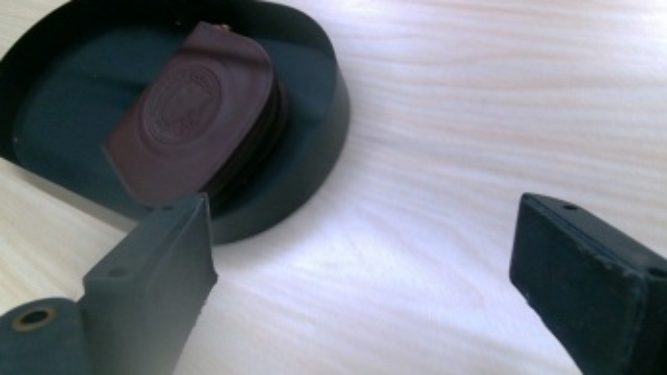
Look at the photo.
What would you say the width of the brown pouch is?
Roughly 104 millimetres
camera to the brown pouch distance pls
Roughly 220 millimetres
